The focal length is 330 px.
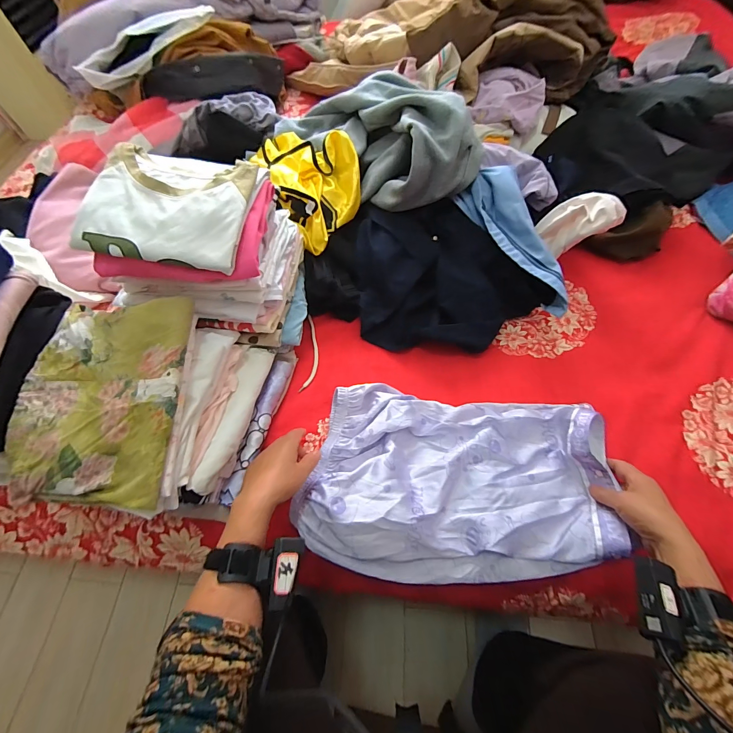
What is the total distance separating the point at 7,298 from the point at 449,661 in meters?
1.000

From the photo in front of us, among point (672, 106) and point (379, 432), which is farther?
point (672, 106)

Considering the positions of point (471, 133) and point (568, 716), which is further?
point (471, 133)

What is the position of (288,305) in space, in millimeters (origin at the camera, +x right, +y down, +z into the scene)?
(-139, -109, 597)

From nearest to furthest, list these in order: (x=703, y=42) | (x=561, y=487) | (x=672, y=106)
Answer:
(x=561, y=487)
(x=672, y=106)
(x=703, y=42)

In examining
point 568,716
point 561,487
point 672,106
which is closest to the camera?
point 568,716

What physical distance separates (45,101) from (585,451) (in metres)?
2.559

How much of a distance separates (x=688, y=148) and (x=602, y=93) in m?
0.281

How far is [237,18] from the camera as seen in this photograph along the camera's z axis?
37.41 inches

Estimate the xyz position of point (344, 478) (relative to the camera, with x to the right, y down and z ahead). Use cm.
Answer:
(-3.2, 16.1, 48.2)

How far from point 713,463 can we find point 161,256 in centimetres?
85.1

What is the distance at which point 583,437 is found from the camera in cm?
48.1

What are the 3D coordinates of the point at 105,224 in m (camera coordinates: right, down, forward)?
(-0.333, -0.181, 0.426)

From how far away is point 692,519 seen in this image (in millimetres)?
486

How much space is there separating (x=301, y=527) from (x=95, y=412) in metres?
0.301

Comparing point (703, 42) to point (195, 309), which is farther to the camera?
point (703, 42)

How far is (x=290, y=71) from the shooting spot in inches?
43.49

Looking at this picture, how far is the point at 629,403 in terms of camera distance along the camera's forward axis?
56.3 centimetres

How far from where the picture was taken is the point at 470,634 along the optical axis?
0.707 meters

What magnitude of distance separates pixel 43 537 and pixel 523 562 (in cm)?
75.1

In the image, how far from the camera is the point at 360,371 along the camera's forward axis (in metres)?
0.622

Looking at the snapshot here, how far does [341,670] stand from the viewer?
679 millimetres

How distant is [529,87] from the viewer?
2.480 feet
